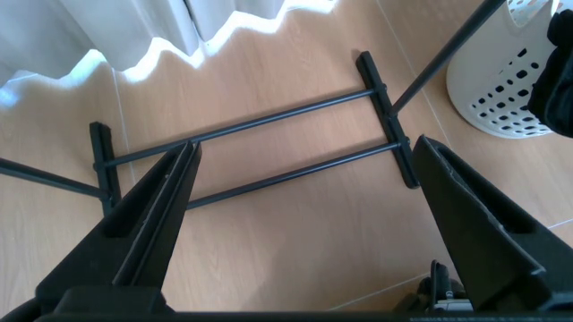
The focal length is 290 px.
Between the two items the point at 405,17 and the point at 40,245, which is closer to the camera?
the point at 40,245

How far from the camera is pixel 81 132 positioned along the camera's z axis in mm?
789

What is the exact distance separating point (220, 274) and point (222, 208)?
6.19 inches

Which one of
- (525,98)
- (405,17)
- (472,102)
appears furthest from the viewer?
(405,17)

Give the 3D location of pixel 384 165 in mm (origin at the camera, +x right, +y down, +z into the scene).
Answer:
(268, 15, 783)

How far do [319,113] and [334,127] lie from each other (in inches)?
2.33

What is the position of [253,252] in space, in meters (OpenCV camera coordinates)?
(-0.075, 0.228, 0.718)

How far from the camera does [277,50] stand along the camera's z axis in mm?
878

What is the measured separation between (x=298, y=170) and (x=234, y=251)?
0.852ft

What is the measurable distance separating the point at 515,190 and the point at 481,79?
0.322 metres

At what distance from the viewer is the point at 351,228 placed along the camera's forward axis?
2.420 ft

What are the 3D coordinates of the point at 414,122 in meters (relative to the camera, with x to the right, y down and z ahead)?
(0.367, -0.107, 0.820)

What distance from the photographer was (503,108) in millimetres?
686

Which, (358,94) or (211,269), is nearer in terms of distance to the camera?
(211,269)

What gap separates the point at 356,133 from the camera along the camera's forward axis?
80.7cm

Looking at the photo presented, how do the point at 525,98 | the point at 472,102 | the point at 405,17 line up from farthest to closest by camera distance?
the point at 405,17
the point at 472,102
the point at 525,98

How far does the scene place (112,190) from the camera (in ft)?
2.380

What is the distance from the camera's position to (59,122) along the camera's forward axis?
0.795 meters

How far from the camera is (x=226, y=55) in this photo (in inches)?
34.21

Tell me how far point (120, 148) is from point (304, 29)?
63.8cm

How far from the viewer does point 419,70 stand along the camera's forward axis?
2.841 ft

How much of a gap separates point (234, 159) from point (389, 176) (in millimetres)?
416
